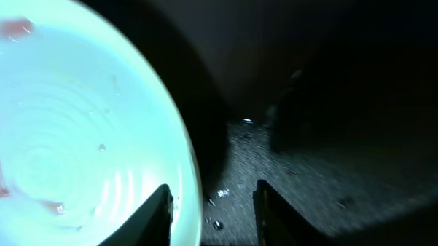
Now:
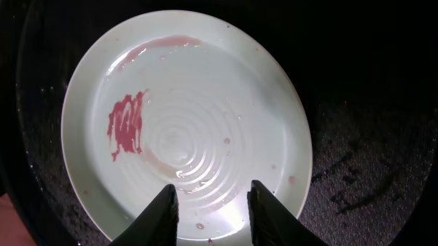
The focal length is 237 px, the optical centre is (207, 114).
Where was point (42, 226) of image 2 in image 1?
out of view
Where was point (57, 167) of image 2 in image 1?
out of view
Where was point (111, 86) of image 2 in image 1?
out of view
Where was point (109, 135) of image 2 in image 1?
out of view
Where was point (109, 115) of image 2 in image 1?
out of view
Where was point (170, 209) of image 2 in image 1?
on the gripper
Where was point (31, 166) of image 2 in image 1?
out of view
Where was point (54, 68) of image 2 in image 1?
out of view
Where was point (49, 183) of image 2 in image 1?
out of view
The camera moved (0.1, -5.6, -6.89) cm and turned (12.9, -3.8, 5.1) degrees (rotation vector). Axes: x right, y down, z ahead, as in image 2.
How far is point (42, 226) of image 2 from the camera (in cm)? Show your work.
In image 1: out of view, so can't triangulate
Depth by eye ≈ 22.3 cm
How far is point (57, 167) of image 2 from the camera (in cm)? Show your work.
In image 1: out of view, so can't triangulate
Depth by eye ≈ 22.1 cm
